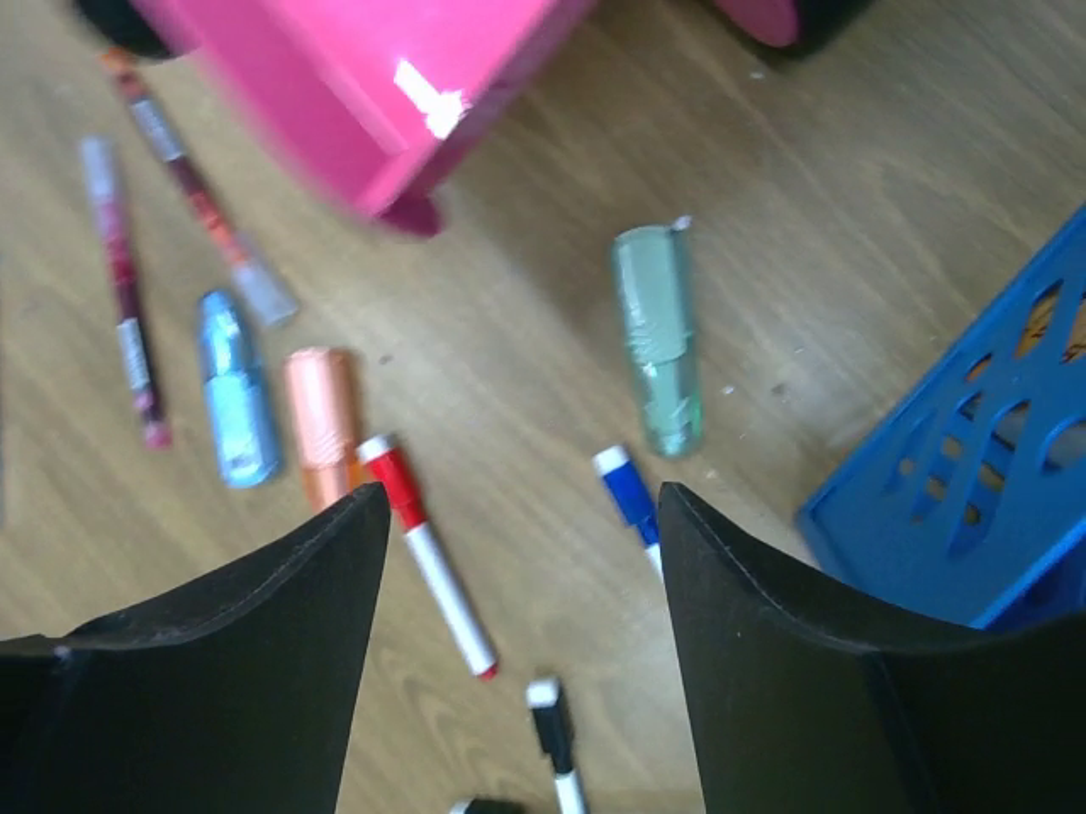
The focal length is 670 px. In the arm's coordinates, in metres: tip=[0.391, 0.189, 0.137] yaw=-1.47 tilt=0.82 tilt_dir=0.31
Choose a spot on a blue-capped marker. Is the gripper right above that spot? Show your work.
Blue-capped marker: pixel (616, 470)
Spot straight below the gripper: (597, 437)
Error right in the image ≈ 0.009 m
Error up in the image ≈ -0.011 m
Image right, in the arm's axes = (cos(yaw), sin(yaw)) = (cos(-1.47), sin(-1.47)) = (0.101, -0.995)
Image up, in the arm's axes = (-sin(yaw), cos(yaw)) = (0.995, 0.101)
Move = error right × image right + error up × image up = 0.009 × (0.101, -0.995) + (-0.011) × (0.995, 0.101) = (-0.010, -0.010) m
Target = tip + move = (0.391, 0.189) + (-0.010, -0.010) = (0.381, 0.179) m
Distance to move = √((-0.010)² + (-0.010)²) = 0.014 m
Lined up (within 0.02 m)? 0.014 < 0.02, so yes
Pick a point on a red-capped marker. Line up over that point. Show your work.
Red-capped marker: pixel (379, 453)
Spot straight below the gripper: (597, 437)
Error right in the image ≈ -0.090 m
Error up in the image ≈ -0.007 m
Image right, in the arm's axes = (cos(yaw), sin(yaw)) = (cos(-1.47), sin(-1.47)) = (0.101, -0.995)
Image up, in the arm's axes = (-sin(yaw), cos(yaw)) = (0.995, 0.101)
Move = error right × image right + error up × image up = -0.090 × (0.101, -0.995) + (-0.007) × (0.995, 0.101) = (-0.016, 0.089) m
Target = tip + move = (0.391, 0.189) + (-0.016, 0.089) = (0.375, 0.278) m
Distance to move = √((-0.016)² + 0.089²) = 0.090 m
Lined up already (within 0.02 m)? 0.090 ≥ 0.02, so no
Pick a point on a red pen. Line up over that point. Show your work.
Red pen: pixel (99, 173)
Spot straight below the gripper: (597, 437)
Error right in the image ≈ -0.224 m
Error up in the image ≈ 0.116 m
Image right, in the arm's axes = (cos(yaw), sin(yaw)) = (cos(-1.47), sin(-1.47)) = (0.101, -0.995)
Image up, in the arm's axes = (-sin(yaw), cos(yaw)) = (0.995, 0.101)
Move = error right × image right + error up × image up = -0.224 × (0.101, -0.995) + 0.116 × (0.995, 0.101) = (0.093, 0.235) m
Target = tip + move = (0.391, 0.189) + (0.093, 0.235) = (0.484, 0.424) m
Distance to move = √(0.093² + 0.235²) = 0.253 m
Lined up already (within 0.02 m)? 0.253 ≥ 0.02, so no
